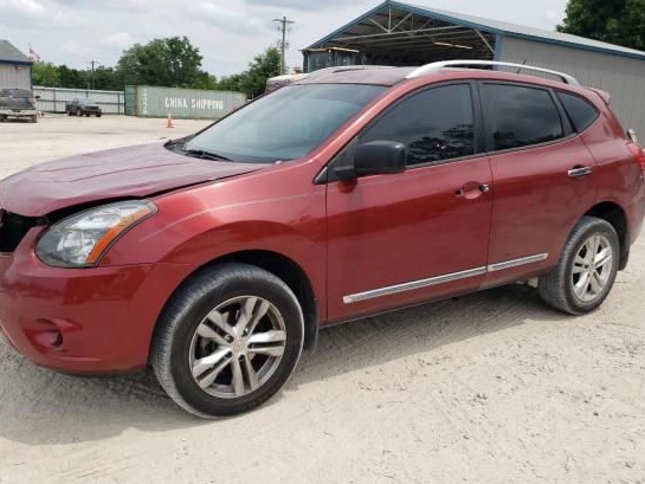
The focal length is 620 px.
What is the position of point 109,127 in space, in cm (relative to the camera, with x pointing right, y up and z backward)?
(-1040, 561, -3006)

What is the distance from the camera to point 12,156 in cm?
1374

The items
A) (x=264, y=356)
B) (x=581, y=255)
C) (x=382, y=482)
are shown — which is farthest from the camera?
(x=581, y=255)

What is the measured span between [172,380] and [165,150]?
1.64 m

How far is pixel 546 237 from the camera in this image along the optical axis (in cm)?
420

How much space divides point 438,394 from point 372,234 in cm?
94

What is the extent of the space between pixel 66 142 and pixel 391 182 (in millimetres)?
17387

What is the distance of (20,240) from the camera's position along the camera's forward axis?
9.35 feet

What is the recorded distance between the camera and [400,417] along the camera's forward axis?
3.14 m

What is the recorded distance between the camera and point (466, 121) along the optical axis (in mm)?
3840

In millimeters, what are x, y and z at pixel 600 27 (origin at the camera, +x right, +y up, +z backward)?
(18744, 14441, -41616)

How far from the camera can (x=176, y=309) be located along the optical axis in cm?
280

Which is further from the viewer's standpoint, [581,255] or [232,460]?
[581,255]

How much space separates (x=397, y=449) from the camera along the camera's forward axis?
2860mm

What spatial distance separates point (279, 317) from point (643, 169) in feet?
11.0

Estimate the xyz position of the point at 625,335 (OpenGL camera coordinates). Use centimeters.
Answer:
(210, -65, -431)

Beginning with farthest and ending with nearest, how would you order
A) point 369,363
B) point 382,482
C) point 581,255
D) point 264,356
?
point 581,255 → point 369,363 → point 264,356 → point 382,482

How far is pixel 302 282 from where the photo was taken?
10.6ft

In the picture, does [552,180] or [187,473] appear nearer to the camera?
[187,473]

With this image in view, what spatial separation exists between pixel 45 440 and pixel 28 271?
801mm

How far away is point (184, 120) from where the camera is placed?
4548cm

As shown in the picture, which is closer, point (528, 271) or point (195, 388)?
point (195, 388)

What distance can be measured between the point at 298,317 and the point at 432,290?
3.17 feet
